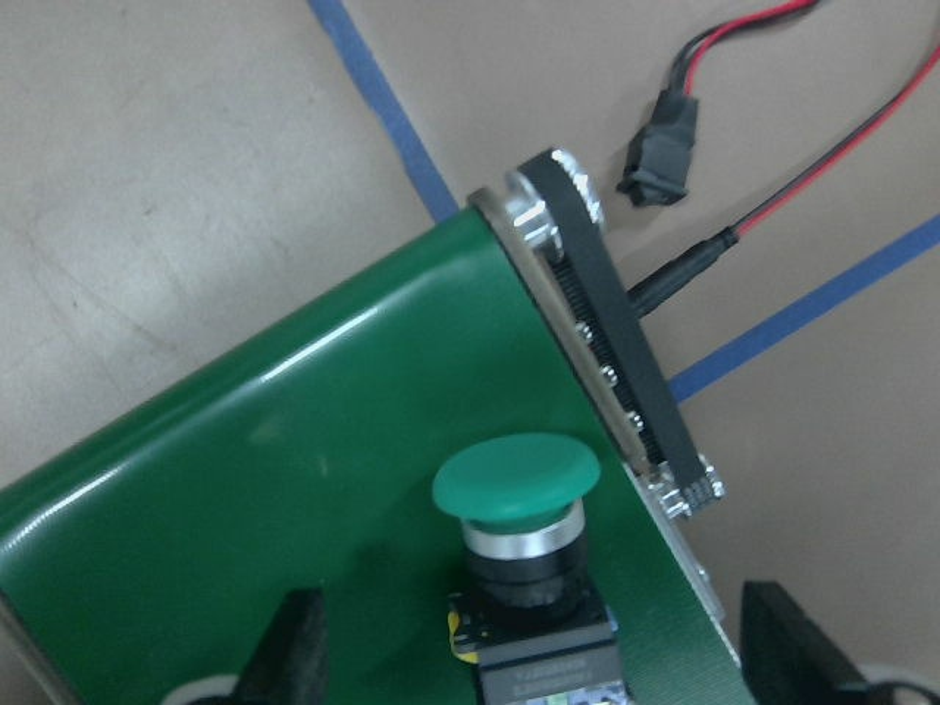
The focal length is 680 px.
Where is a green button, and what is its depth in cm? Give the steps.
Pixel: (510, 483)
Edge pixels: (434, 483), (595, 483)
Apparent span = 595 − 434 = 161 px
True span ≈ 4.1 cm
Distance = focal length × true span / apparent span = 680 × 4.1 / 161 = 17.3 cm
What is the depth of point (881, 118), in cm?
26.9
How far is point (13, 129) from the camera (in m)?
0.23
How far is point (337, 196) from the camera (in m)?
0.25
